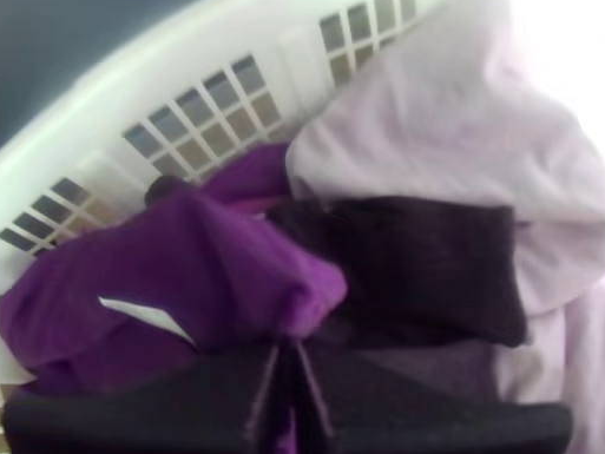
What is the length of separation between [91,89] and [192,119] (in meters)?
0.077

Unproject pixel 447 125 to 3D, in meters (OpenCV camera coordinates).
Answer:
(0.095, -0.066, 0.248)

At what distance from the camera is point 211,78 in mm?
244

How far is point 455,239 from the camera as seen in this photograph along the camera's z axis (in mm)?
218

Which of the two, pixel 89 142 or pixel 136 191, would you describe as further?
pixel 136 191

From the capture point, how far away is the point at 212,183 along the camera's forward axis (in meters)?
0.313

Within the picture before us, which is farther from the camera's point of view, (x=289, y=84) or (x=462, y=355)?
(x=289, y=84)

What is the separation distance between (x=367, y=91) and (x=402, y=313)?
152 millimetres

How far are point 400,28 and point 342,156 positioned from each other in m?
0.110

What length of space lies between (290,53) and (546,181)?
0.606ft

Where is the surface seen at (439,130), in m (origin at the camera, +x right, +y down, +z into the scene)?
(0.090, -0.063, 0.251)

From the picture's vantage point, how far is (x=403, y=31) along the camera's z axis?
0.275 meters

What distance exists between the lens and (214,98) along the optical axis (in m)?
0.259

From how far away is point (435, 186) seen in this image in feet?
0.793

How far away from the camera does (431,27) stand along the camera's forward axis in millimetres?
259

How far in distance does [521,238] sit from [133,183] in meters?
0.268

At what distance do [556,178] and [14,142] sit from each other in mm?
337

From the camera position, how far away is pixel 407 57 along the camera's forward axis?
263 mm

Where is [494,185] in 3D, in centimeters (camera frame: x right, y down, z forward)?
(11.8, -2.6, 22.9)

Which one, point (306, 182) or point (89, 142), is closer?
point (89, 142)

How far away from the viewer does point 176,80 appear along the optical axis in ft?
0.758
